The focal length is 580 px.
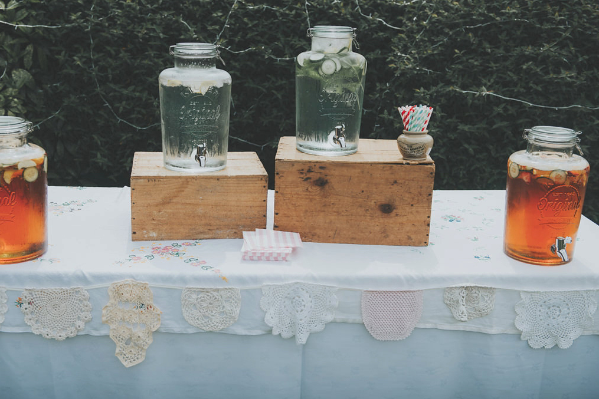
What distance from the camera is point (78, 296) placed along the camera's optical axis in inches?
55.8

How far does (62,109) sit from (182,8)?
0.72 metres

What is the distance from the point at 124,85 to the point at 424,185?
1622mm

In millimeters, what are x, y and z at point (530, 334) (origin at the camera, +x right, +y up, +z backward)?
(596, -348, -1509)

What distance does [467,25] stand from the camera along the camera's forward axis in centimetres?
254

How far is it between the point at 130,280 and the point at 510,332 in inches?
38.6

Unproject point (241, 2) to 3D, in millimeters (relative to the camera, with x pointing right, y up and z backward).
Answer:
(-262, 894, -2585)

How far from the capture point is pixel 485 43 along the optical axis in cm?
252

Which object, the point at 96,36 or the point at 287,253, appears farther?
the point at 96,36

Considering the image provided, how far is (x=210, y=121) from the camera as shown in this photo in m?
1.60

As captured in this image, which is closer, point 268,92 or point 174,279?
point 174,279

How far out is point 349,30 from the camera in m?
1.60

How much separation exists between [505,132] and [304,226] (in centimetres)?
138

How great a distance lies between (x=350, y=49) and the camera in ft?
5.36

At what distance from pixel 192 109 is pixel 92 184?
4.63 ft

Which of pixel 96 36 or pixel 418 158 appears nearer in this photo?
pixel 418 158

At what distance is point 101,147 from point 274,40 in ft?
3.11

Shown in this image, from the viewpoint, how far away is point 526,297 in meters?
1.48

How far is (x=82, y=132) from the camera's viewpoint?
2670mm

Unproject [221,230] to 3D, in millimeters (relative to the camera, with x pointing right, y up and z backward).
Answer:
(-226, -90, -1651)

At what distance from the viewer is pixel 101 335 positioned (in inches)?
57.2
